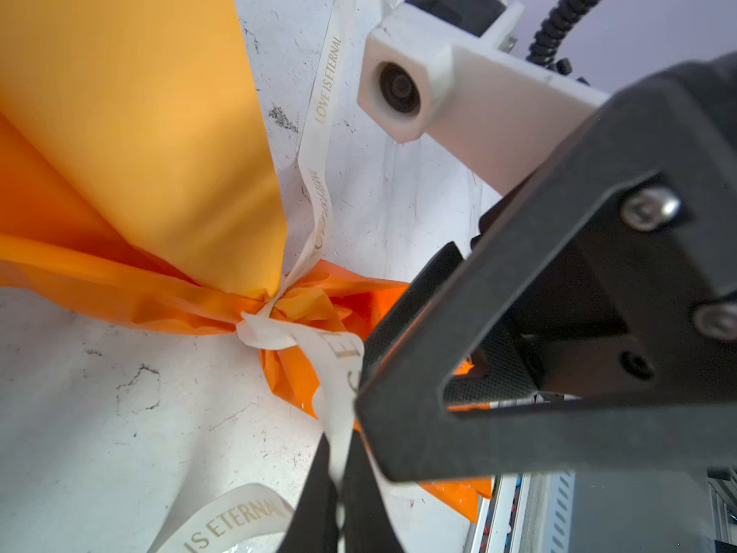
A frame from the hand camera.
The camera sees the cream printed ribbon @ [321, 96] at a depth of 292 mm.
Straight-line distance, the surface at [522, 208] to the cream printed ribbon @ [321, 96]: 283 mm.
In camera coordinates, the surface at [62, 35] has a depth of 83 mm.
